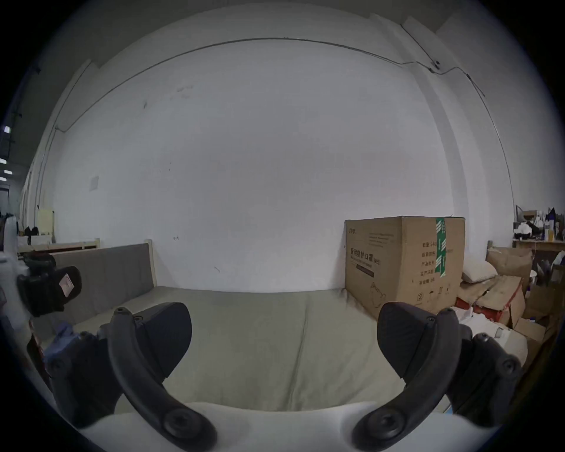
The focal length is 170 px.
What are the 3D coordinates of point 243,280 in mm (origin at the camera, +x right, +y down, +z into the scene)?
(-279, 386, 1129)

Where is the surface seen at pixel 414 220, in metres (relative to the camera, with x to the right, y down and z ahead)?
(0.536, -0.025, 0.544)

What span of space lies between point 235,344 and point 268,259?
0.66 metres

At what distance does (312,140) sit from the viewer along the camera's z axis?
114.0 cm

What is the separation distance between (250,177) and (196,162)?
461 mm

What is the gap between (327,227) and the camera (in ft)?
3.79

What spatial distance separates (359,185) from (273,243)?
2.518 feet

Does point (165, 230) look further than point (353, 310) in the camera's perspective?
Yes

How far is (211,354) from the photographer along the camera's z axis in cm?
45.2

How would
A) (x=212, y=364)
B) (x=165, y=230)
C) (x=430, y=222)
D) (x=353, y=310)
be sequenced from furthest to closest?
(x=165, y=230) → (x=353, y=310) → (x=430, y=222) → (x=212, y=364)

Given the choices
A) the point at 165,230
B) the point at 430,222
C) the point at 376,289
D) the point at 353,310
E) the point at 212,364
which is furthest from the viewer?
the point at 165,230

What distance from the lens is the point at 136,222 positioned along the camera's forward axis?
1096 millimetres

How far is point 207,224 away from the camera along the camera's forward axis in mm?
1127

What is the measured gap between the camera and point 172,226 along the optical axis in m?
1.11

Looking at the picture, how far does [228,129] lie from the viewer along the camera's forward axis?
3.693 ft

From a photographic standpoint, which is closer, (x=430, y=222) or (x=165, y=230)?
(x=430, y=222)

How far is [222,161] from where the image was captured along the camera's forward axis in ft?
3.70

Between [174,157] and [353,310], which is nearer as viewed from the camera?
[353,310]

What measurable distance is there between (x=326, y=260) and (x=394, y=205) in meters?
0.73

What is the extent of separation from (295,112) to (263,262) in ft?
3.89

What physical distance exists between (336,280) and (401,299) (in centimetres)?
62.8

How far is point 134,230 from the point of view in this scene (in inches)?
43.10

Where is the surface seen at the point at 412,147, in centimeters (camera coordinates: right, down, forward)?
(123.0, -74.7, 114.7)
